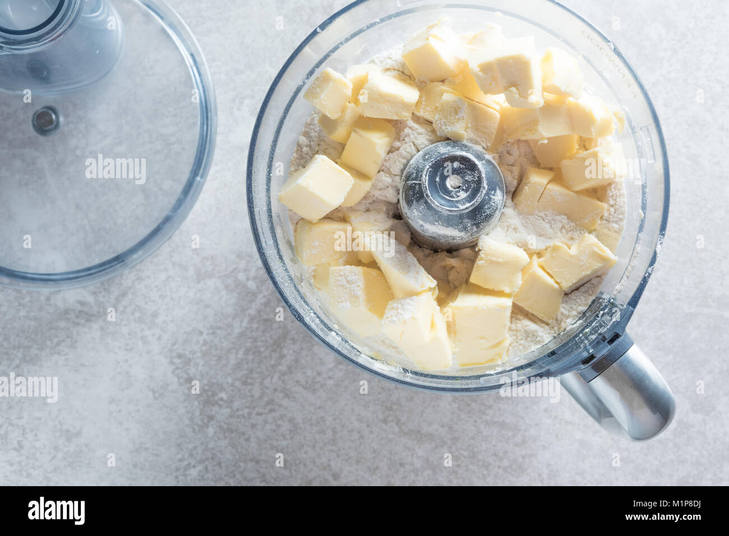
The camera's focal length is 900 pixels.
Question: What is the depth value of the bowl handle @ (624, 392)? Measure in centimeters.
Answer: 37.1 cm

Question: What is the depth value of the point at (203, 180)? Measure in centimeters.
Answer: 43.2 cm

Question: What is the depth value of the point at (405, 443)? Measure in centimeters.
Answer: 45.9 cm

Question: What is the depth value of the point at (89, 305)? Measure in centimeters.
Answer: 45.4 cm

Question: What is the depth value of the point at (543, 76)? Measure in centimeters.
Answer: 36.7 cm

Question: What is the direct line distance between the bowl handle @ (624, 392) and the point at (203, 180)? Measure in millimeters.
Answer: 216 mm

